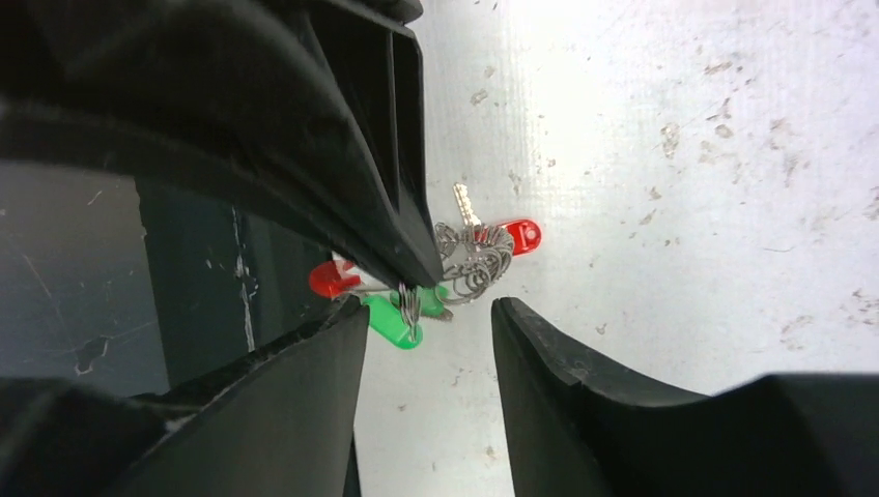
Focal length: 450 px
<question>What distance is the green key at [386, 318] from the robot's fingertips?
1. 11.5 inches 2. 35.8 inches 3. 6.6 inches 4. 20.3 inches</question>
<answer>3</answer>
